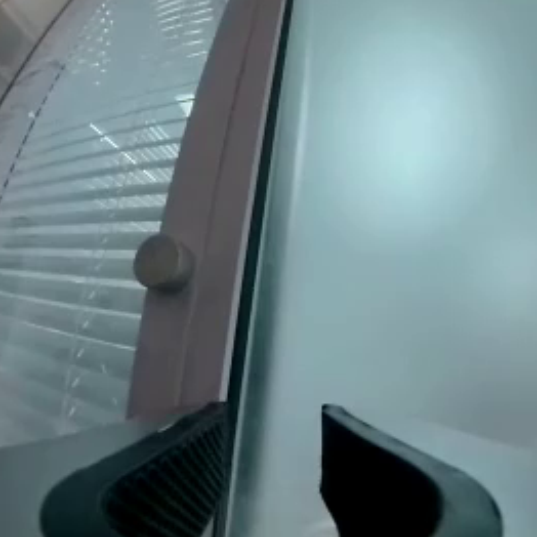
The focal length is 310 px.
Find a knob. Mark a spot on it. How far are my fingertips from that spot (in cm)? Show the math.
Where the fingertips would meet: at (260, 396), depth ≈ 10.7 cm
Knob: at (162, 261), depth ≈ 16.3 cm
Forward = object depth - fingertip depth = 16.3 - 10.7 = 5.6 cm
Right of the fingertips ≈ -5.7 cm
Down from the fingertips ≈ -4.7 cm
Straight-line distance = √(forward² + right² + down²) = √(5.6² + (-5.7)² + (-4.7)²) = 9.3 cm
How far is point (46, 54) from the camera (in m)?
0.36
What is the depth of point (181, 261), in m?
0.16
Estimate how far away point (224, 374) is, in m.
0.15
